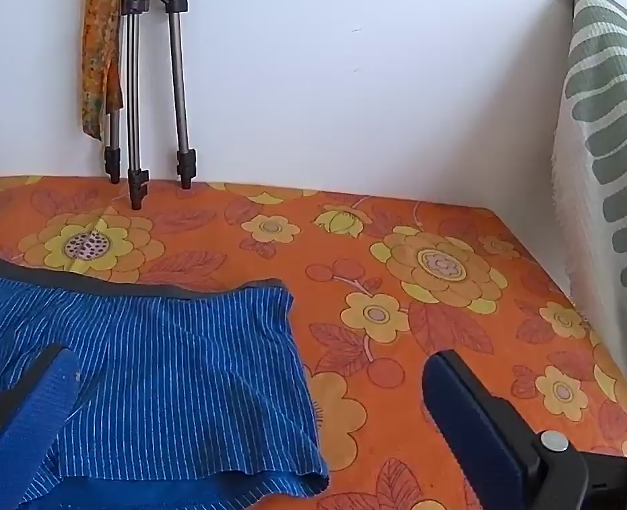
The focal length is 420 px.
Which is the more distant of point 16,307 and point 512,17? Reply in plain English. Comparing point 512,17 and point 16,307, the more distant object is point 512,17.
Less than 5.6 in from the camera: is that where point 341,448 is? No.
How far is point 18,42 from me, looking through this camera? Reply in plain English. Point 18,42 appears at a camera distance of 16.0 in.
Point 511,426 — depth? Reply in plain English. As far as I can tell, point 511,426 is 3.0 in from the camera.
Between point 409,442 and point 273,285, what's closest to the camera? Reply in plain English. Of point 273,285 and point 409,442, the one nearer the lens is point 409,442.
